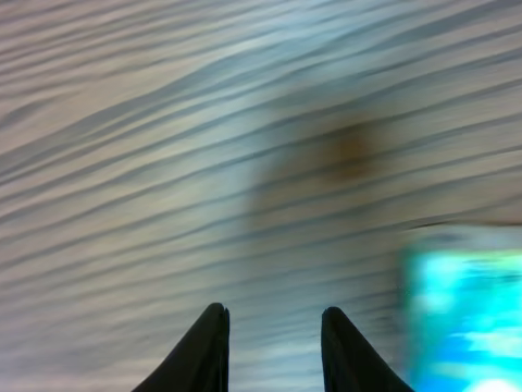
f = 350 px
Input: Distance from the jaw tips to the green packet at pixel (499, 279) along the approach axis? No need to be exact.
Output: About 2 centimetres.
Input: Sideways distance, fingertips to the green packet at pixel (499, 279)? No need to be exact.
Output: Looks like 7 centimetres right.
